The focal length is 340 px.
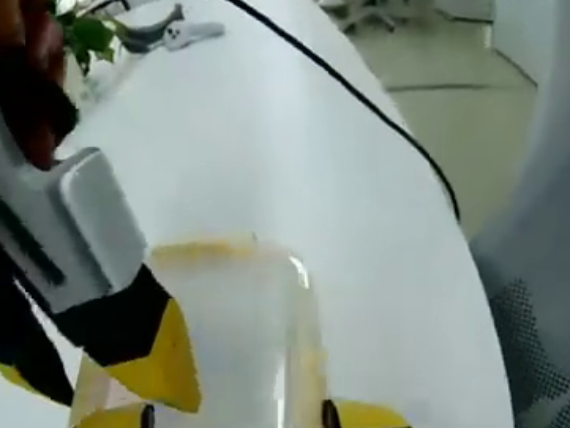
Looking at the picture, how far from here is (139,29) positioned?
659 mm

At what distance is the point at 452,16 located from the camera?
2.783 meters

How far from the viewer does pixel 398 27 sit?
2.663m

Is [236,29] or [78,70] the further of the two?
[236,29]

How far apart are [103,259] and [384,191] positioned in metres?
0.252

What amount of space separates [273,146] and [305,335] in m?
0.201

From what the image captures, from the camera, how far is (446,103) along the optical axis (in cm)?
176.6

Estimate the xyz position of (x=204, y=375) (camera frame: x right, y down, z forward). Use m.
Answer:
(-0.050, 0.103, 0.192)

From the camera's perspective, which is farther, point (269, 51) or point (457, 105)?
point (457, 105)

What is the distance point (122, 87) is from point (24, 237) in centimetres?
61.1

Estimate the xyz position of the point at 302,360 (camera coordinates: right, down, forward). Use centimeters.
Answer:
(1.3, 9.0, 19.4)

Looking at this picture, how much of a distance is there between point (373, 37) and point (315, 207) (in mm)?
2816

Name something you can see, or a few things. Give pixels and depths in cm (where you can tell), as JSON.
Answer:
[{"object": "yellow side latch", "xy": [95, 400]}, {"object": "potted green plant", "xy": [87, 27], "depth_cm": 45.8}, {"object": "white counter", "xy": [275, 138], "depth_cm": 34.9}, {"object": "black cable", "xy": [354, 90]}]

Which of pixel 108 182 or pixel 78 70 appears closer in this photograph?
pixel 108 182

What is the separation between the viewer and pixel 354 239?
0.252 m

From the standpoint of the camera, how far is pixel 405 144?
317mm

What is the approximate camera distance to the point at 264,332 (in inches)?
8.19

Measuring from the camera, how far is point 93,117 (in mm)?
489
